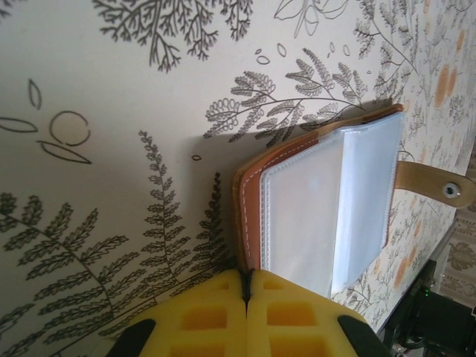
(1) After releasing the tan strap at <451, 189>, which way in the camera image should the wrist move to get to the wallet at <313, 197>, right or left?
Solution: left
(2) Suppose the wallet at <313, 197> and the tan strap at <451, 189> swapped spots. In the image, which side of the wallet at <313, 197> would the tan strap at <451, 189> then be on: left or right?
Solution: left
